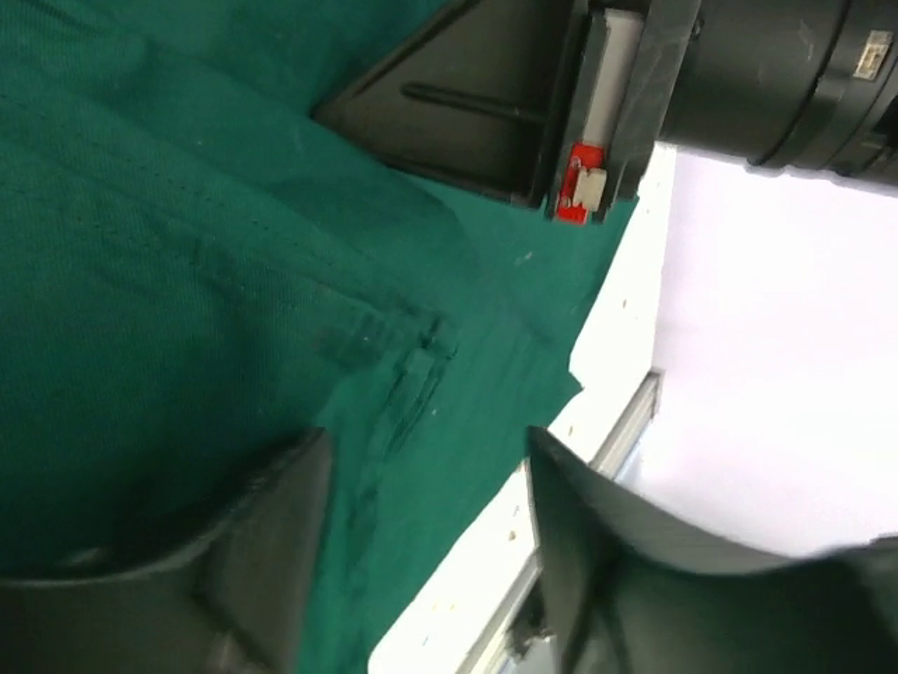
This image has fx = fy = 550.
Relative to the gripper, how far over to the left or right is the green cloth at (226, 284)?

4.2 centimetres left

If the hand keeps moving straight where it points, how far until the fingertips are level with the green cloth?

0.8 centimetres

